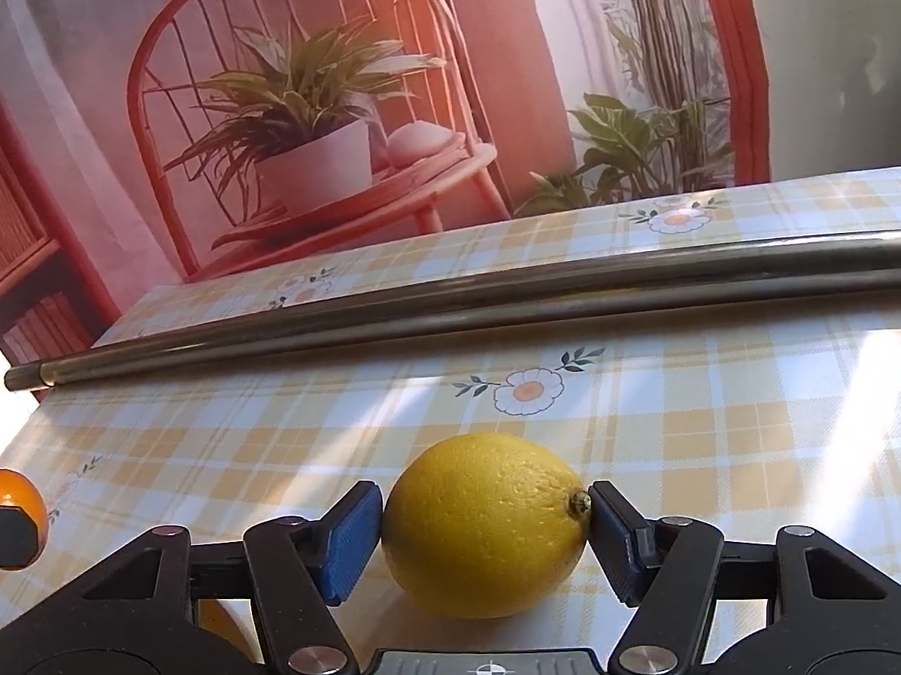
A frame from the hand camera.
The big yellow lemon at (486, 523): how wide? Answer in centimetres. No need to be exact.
5 centimetres.
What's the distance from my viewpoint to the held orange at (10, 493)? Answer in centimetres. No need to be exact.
12 centimetres.
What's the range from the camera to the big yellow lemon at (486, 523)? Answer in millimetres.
120 millimetres.
